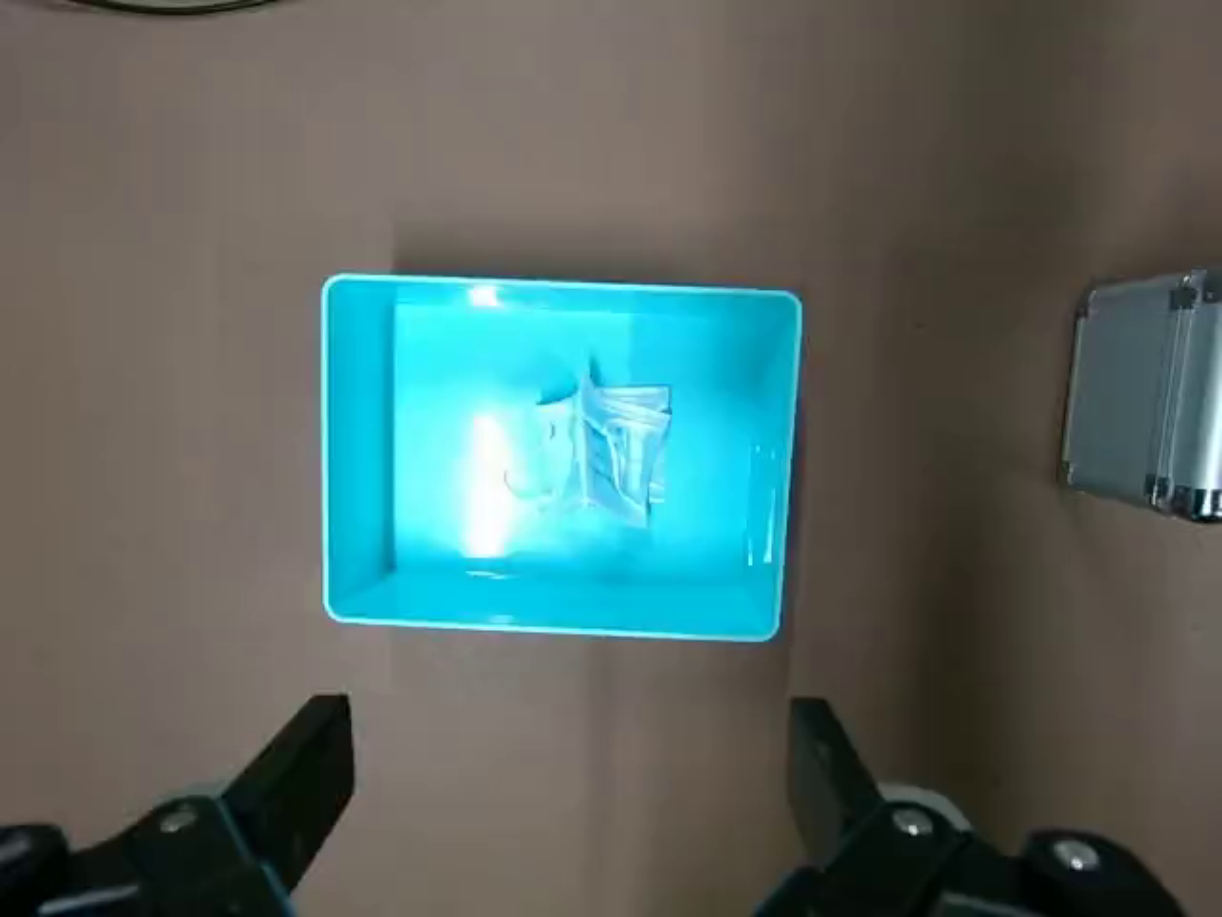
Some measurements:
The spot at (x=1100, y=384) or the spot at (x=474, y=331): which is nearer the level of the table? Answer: The spot at (x=474, y=331) is lower.
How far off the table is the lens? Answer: The camera is at 599 millimeters.
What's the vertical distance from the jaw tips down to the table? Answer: The tips are 450 millimeters up.
